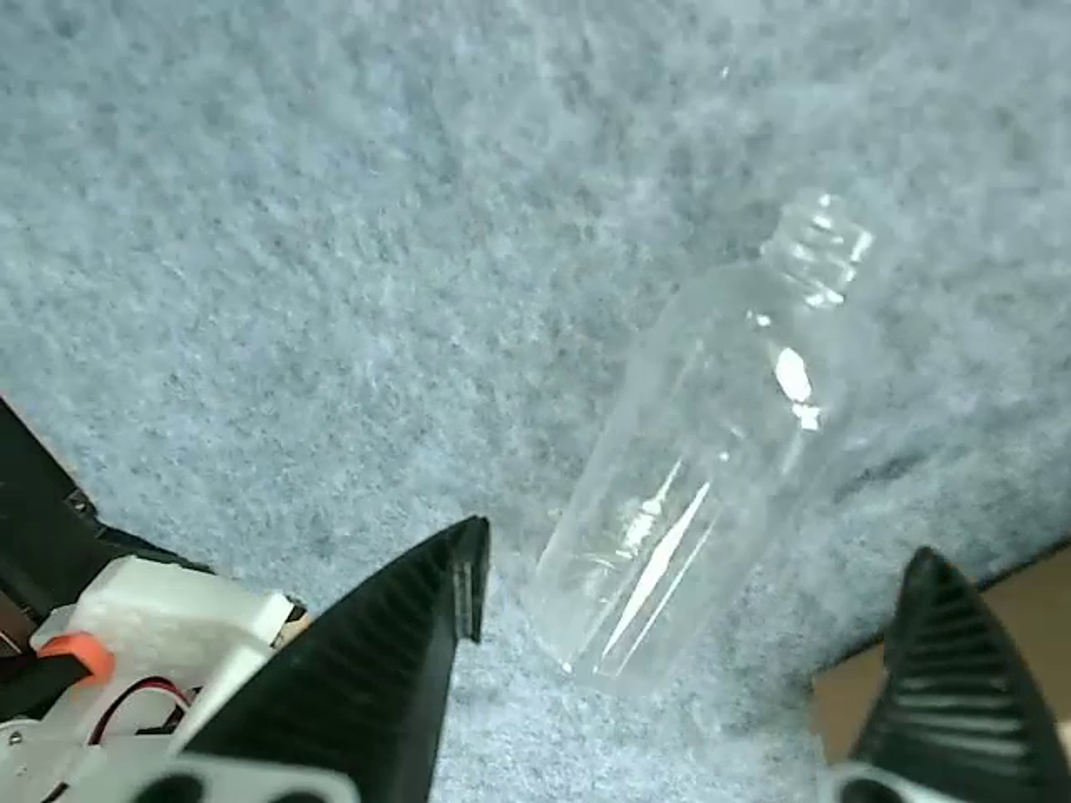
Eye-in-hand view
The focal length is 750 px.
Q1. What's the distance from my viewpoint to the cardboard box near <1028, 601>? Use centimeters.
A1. About 17.3 centimeters.

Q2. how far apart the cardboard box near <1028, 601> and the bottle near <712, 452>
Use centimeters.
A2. Roughly 7.9 centimeters.

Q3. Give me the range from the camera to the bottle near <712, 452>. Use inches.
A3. Roughly 7.0 inches from the viewpoint.

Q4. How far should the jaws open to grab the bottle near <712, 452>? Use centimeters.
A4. Just about 5.1 centimeters.

